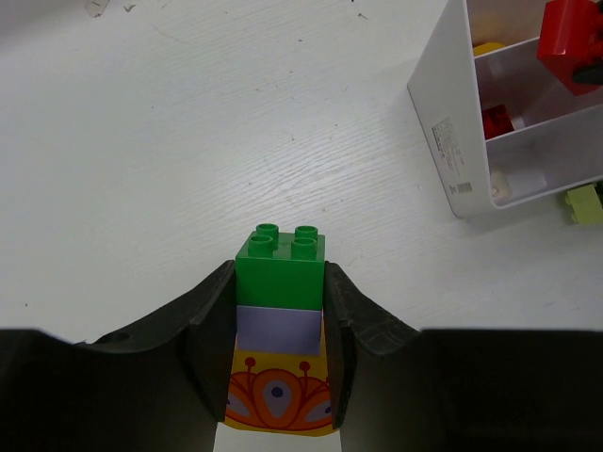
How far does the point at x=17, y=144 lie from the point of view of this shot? 36.0 cm
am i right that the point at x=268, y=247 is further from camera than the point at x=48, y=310 No
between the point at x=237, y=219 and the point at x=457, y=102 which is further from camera The point at x=237, y=219
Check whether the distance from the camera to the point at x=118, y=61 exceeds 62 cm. No
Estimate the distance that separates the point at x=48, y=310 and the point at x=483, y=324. 40.2 cm
